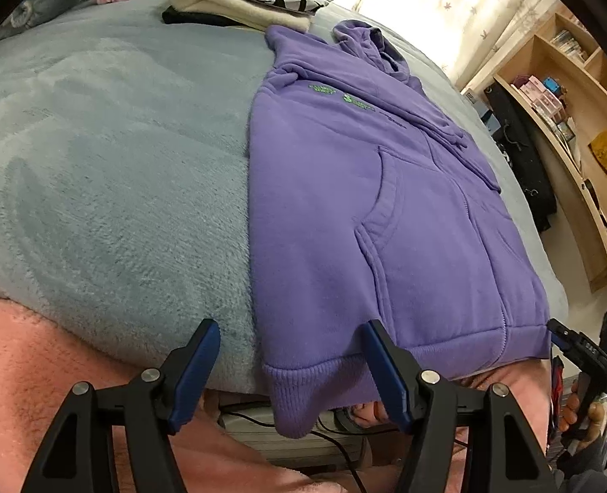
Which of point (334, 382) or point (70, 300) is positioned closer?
point (70, 300)

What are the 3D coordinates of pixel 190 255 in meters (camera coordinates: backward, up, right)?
(-0.111, -0.004, -0.052)

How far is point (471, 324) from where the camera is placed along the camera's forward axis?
15.7 cm

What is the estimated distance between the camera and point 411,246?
0.163 m

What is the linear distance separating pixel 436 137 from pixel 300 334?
40.2 centimetres

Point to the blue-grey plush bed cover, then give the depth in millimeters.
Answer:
(101, 183), 106 millimeters

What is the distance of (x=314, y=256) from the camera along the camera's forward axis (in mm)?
127

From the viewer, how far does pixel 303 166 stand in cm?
16.4

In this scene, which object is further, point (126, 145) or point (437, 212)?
point (437, 212)

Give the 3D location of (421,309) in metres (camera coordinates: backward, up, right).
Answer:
(-0.142, -0.037, 0.072)

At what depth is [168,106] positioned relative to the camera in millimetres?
164

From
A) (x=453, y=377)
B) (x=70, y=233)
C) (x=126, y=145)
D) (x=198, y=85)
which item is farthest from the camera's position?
(x=198, y=85)

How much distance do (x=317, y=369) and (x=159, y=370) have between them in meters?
0.067

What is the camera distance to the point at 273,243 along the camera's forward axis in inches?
4.91

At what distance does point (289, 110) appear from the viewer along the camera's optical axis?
0.208 m

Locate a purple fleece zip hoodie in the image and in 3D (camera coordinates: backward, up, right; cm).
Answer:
(375, 209), at (-16.8, 2.5, 4.8)

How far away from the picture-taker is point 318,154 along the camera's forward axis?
0.184 m

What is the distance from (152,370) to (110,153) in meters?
0.133

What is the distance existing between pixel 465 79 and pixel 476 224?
1.503 m
